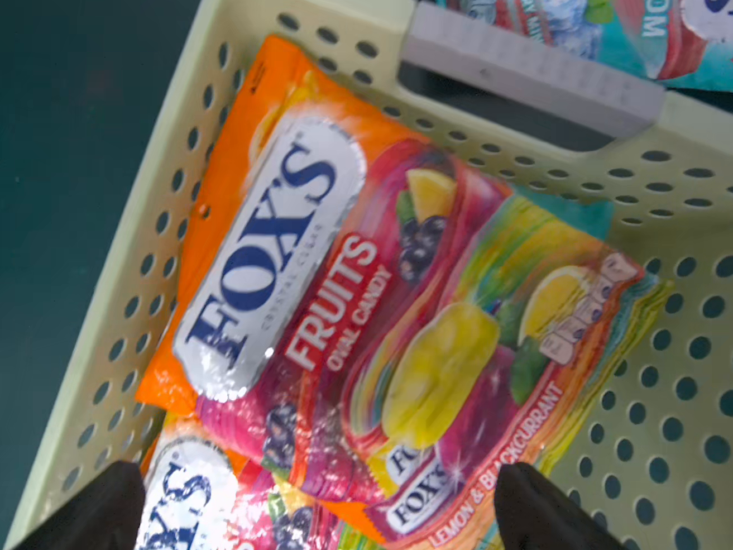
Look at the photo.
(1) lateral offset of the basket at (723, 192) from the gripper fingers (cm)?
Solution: 14.7 right
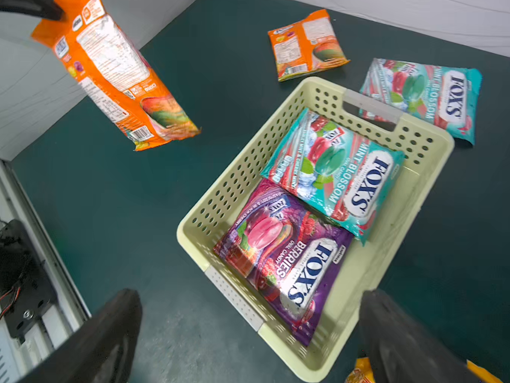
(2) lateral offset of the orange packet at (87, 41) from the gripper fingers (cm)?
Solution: 16.4 left
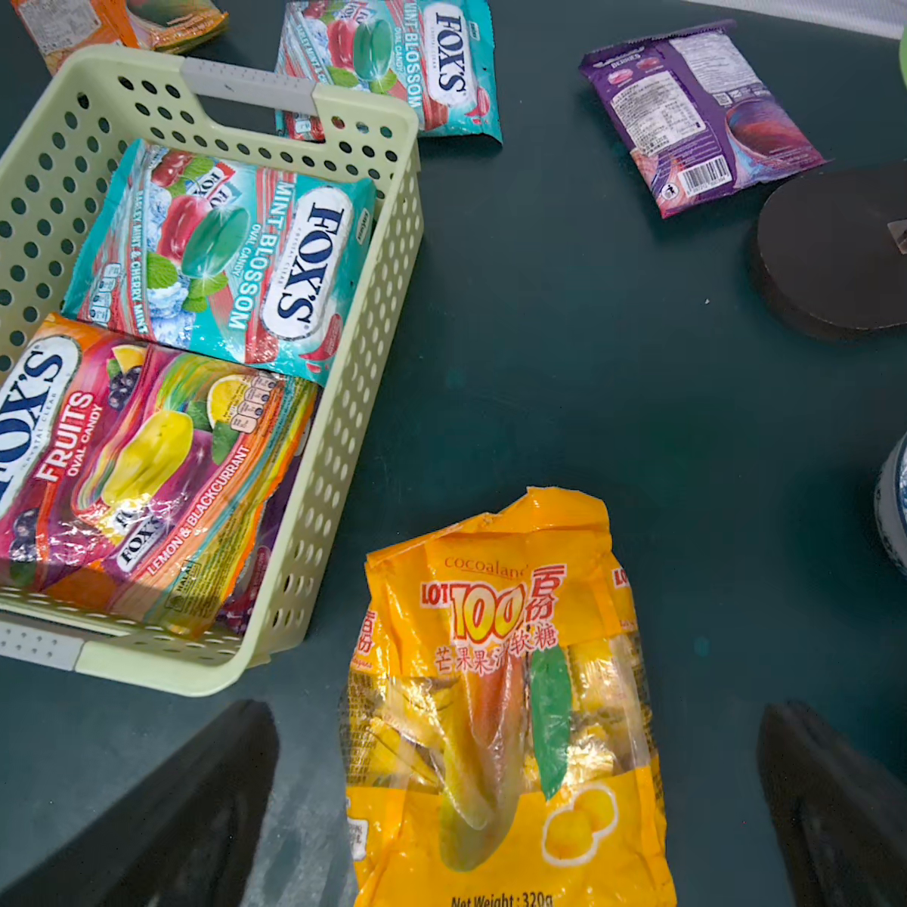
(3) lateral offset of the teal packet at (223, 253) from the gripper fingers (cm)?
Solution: 17.6 left
